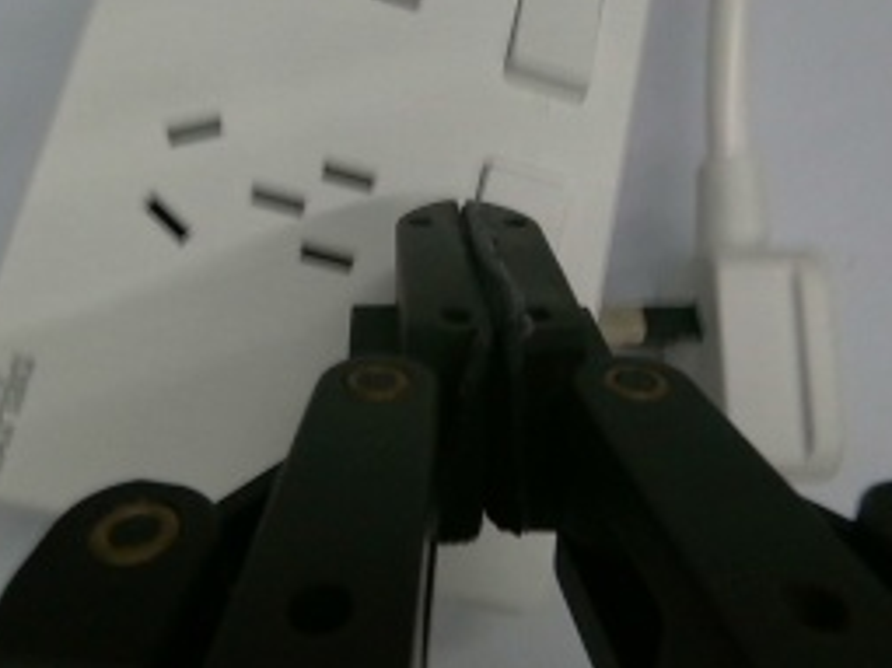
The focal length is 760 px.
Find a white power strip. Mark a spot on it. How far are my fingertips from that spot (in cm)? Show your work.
Where the fingertips would meet: at (478, 306), depth ≈ 11.2 cm
White power strip: at (362, 57), depth ≈ 11.7 cm
Ahead = object depth − fingertip depth = 11.7 − 11.2 = 0.5 cm
Right of the fingertips ≈ -1.7 cm
Down from the fingertips ≈ -3.8 cm
Total distance = √(ahead² + right² + down²) = √(0.5² + (-1.7)² + (-3.8)²) = 4.2 cm
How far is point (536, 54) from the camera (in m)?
0.121
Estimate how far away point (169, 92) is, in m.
0.110
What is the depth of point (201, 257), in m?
0.107
